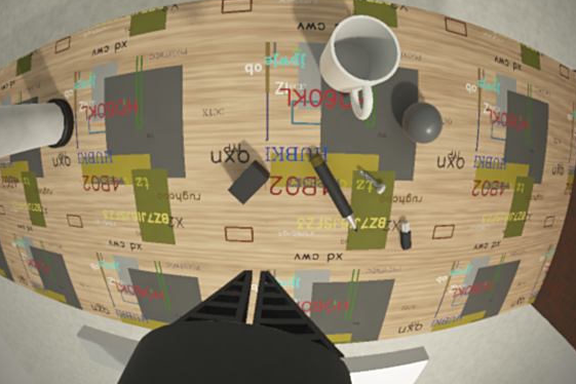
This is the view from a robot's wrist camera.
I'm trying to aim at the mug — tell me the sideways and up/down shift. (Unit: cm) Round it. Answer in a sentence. Correction is 12 cm right and 14 cm up.
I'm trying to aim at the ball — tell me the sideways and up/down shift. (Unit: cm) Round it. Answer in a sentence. Correction is 19 cm right and 6 cm up.
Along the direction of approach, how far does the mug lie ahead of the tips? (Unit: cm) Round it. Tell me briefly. Approx. 26 cm.
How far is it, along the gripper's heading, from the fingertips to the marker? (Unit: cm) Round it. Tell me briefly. Around 24 cm to go.
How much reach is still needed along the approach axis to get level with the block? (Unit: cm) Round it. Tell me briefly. The block: 22 cm.
